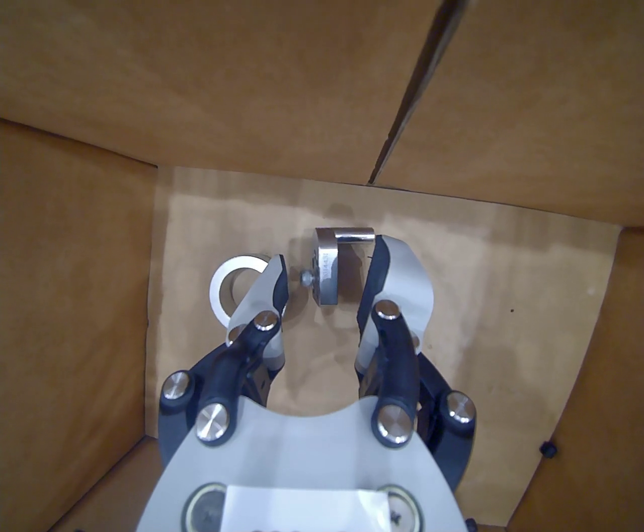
Query: State how much farther from the camera pixel (147, 283) is than pixel (485, 140). [m] A rough figure will do.
Result: 0.11
Query: State how much farther from the camera the side peg at (326, 272) is than pixel (389, 73). [m] A rough figure will do.
Result: 0.08
Query: State how much farther from the camera pixel (108, 278) is than pixel (470, 145). [m] A rough figure will do.
Result: 0.08
